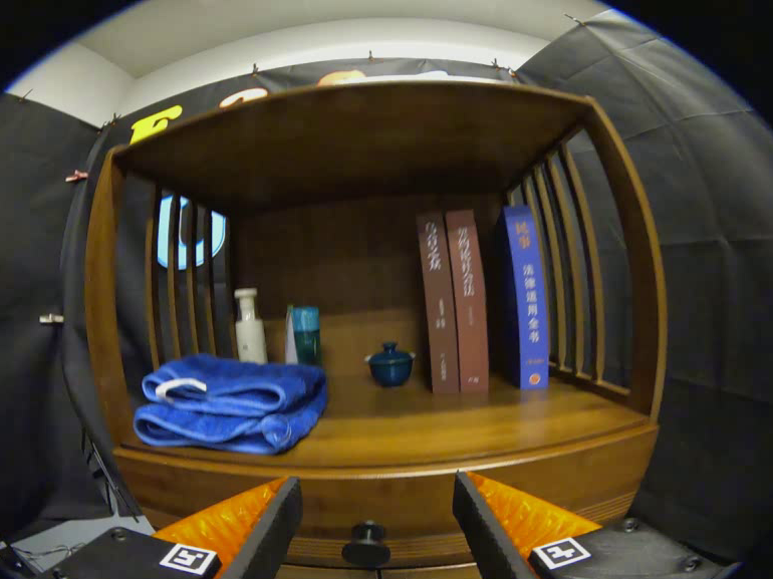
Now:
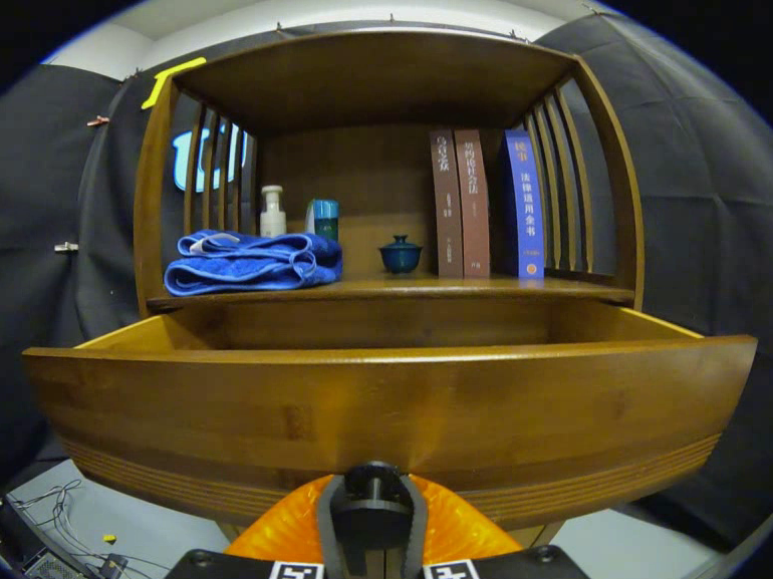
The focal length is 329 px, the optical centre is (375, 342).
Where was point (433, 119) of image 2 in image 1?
[420, 190]
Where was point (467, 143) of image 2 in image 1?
[460, 229]
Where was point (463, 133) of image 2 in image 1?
[455, 216]
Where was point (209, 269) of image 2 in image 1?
[177, 422]
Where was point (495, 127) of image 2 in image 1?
[490, 193]
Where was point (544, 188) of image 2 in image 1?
[547, 268]
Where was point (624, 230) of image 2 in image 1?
[647, 348]
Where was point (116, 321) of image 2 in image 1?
hidden
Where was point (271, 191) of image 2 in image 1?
[245, 296]
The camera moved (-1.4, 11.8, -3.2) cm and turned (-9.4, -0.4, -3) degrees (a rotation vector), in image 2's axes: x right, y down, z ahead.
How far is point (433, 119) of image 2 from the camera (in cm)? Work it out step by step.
Same point in image 1: (420, 190)
Lens distortion: too large to triangulate
Estimated depth ≈ 48.8 cm
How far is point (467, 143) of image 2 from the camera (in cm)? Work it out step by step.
Same point in image 1: (460, 229)
Lens distortion: too large to triangulate
Estimated depth ≈ 38.7 cm
